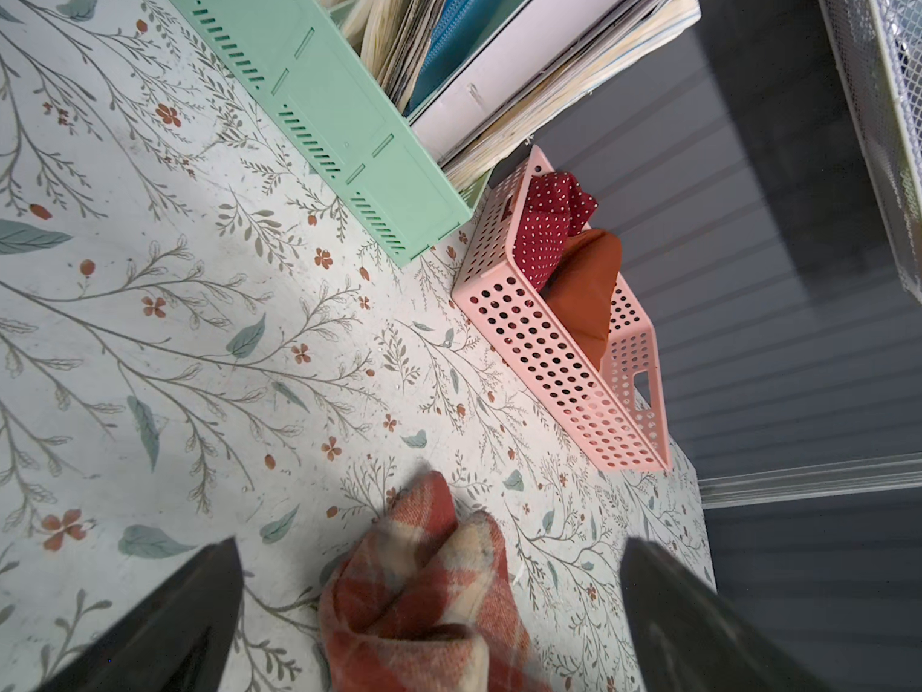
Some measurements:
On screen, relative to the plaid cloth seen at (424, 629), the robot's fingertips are higher.
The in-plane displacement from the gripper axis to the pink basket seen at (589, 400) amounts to 0.18 metres right and 0.17 metres down.
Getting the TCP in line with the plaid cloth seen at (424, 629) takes 0.00 metres left and 0.15 metres down.
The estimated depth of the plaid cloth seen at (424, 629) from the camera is 0.22 metres.
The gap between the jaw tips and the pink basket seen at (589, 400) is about 0.39 metres.
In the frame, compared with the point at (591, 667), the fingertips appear higher.
